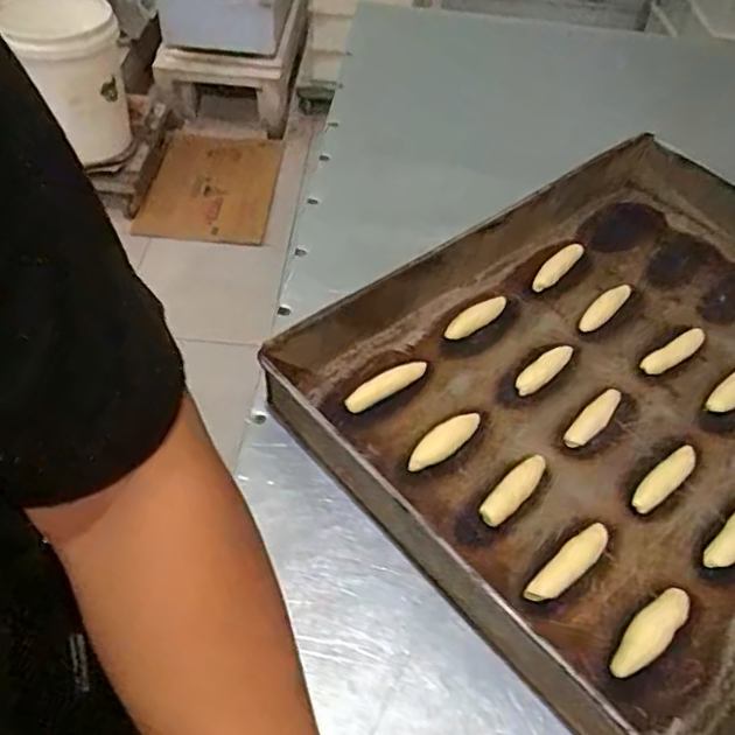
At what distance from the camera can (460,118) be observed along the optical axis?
130.7cm

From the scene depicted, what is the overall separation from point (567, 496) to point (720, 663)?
5.21 inches

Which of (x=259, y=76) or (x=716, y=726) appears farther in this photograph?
(x=259, y=76)

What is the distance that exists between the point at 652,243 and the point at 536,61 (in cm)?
58.9

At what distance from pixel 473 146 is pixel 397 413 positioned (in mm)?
1023

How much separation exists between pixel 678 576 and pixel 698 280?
1.028ft

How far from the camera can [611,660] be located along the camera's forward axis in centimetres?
39.3

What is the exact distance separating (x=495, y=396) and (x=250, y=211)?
1648 mm

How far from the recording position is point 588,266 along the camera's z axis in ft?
2.03

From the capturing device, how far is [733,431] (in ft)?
1.66

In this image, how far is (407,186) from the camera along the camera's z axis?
5.420ft

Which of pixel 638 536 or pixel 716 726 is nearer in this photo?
pixel 716 726

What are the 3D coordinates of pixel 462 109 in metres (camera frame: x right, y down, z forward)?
(0.184, -0.501, 1.275)

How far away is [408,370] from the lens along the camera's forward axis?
0.52 metres

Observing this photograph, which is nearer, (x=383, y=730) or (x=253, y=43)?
(x=383, y=730)

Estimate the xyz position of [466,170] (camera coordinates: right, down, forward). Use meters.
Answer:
(0.216, -0.431, 1.441)

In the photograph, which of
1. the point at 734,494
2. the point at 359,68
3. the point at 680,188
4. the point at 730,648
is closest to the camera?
the point at 730,648

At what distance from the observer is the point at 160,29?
6.799ft

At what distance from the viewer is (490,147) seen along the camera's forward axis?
4.451 feet

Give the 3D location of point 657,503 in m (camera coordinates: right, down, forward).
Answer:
(0.202, 0.095, 0.459)

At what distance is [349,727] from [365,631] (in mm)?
53

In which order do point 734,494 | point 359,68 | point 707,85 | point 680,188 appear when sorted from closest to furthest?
point 734,494 → point 680,188 → point 707,85 → point 359,68

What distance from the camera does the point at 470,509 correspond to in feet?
1.49
